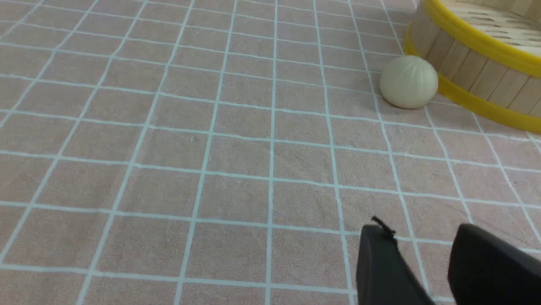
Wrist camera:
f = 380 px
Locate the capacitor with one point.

No capacitor in view, so I can't say.

depth from camera for the basket wall

345 mm

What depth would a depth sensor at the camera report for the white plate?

I don't see a white plate.

